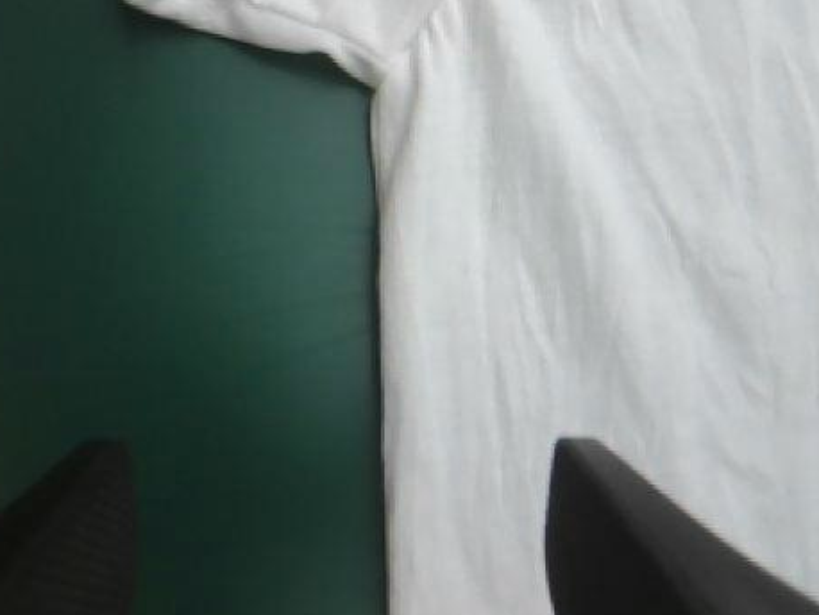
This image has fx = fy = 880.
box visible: no
